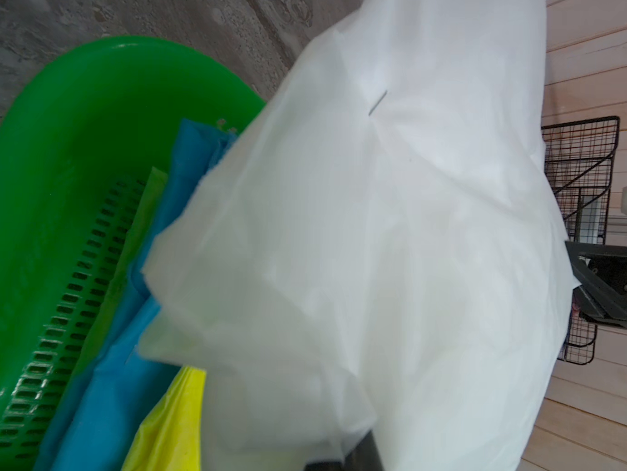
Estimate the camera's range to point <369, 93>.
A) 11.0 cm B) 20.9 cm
A
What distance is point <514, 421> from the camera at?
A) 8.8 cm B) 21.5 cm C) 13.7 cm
C
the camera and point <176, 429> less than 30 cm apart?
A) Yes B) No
A
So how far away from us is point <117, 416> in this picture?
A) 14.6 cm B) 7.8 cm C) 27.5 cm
A
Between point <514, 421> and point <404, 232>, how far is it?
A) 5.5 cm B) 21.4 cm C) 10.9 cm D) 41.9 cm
C
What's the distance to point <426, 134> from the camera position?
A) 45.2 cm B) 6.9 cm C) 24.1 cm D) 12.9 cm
D
